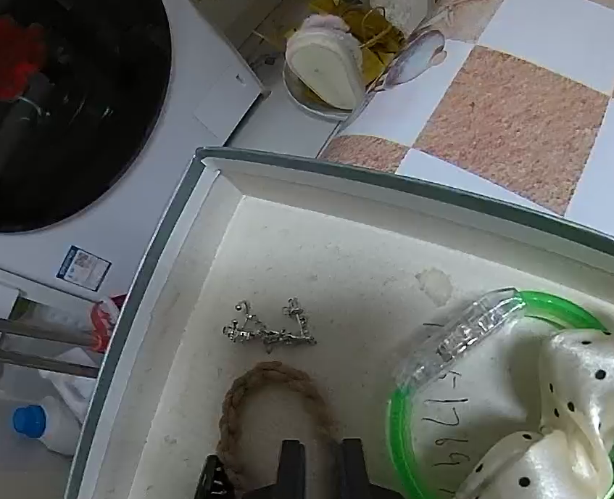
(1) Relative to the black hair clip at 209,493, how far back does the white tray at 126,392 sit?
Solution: 22 mm
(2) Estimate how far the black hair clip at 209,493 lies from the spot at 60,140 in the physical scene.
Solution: 675 mm
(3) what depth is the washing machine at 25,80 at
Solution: 534 mm
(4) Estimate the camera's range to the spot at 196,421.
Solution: 157 mm
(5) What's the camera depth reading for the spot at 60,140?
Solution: 631 mm
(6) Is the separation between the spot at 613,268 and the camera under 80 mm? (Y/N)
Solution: N
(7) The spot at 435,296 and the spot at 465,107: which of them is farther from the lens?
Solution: the spot at 465,107
